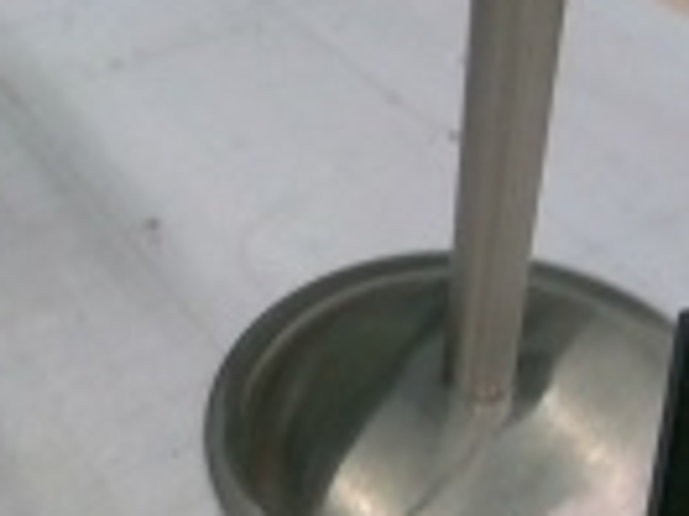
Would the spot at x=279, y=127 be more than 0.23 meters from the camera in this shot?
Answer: yes
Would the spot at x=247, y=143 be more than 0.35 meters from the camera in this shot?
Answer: yes
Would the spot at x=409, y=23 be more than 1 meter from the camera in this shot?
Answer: no
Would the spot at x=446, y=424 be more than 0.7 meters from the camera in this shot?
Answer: no
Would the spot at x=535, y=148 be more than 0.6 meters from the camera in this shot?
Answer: no
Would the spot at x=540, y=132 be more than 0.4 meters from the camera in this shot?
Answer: no
